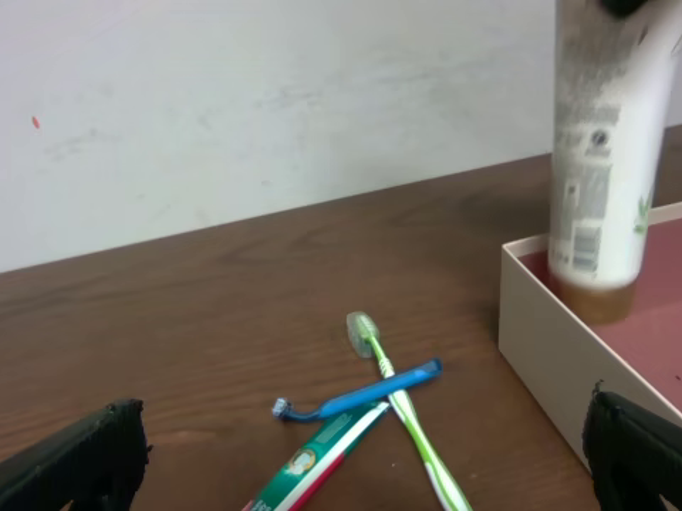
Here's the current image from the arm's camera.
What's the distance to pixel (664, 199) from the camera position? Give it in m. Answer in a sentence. It's about 0.504 m away.
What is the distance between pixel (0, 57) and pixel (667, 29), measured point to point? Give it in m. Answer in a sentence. I'd say 0.592 m.
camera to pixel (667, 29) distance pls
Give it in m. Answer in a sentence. The camera is 0.187 m from pixel (667, 29).
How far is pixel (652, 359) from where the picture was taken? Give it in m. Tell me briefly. 0.311 m.
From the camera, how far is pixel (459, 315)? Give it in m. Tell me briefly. Estimated at 0.391 m.
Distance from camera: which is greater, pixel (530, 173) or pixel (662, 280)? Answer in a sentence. Pixel (530, 173) is deeper.
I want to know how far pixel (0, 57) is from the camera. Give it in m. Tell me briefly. 0.493 m, roughly.
